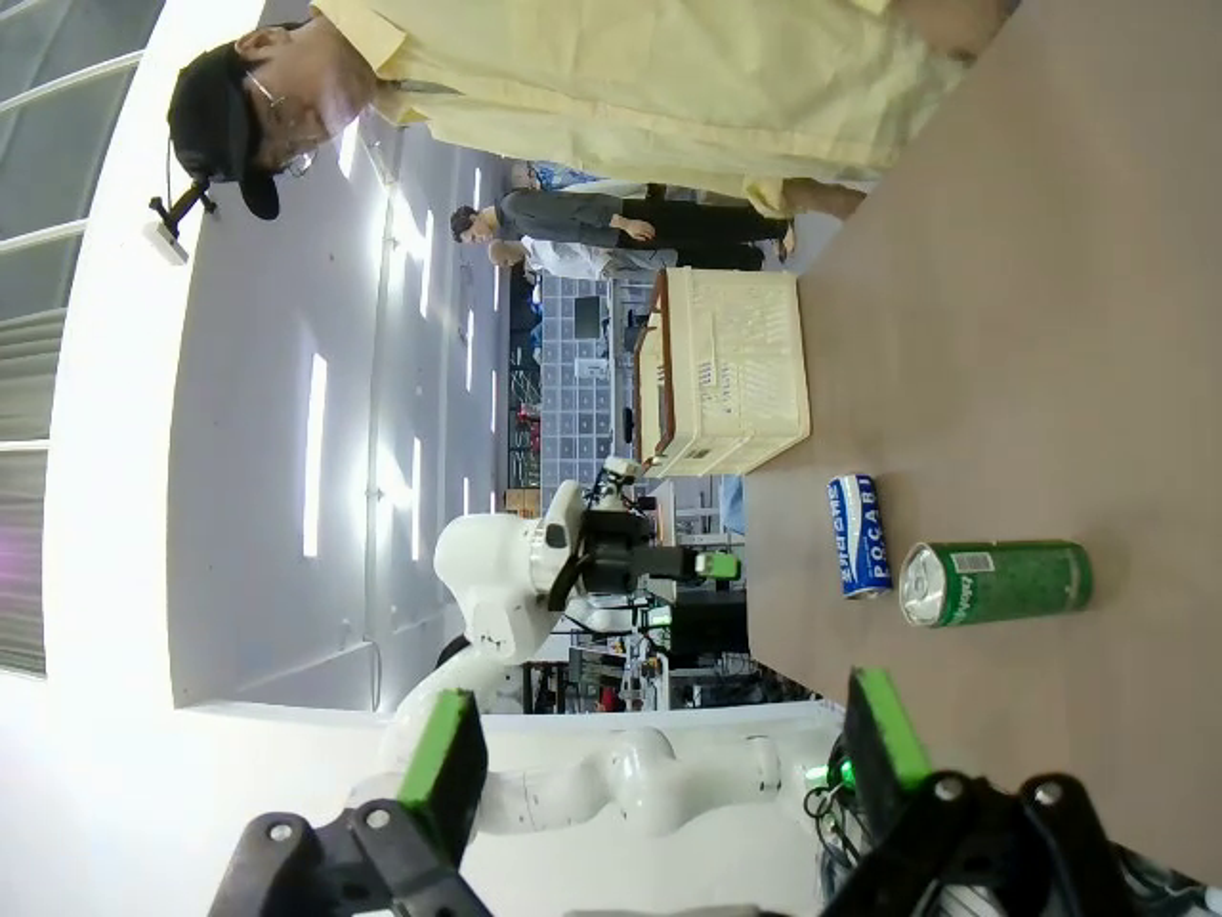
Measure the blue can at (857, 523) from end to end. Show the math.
Actual size ≈ 12.9 cm
Edge pixels: (850, 474), (869, 597)
Size in the image = √((869 − 850)² + (597 − 474)²) = 124 px
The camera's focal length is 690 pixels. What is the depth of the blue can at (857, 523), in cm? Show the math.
Distance from the camera = focal length × actual size ÷ size in the image = 690 × 12.9 ÷ 124 = 71.8 cm
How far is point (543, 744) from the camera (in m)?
1.695
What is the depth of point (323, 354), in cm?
284.1
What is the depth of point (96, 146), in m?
2.284
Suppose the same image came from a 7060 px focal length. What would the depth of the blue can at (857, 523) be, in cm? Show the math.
Distance from the camera = focal length × actual size ÷ size in the image = 7060 × 12.9 ÷ 124 = 734.5 cm
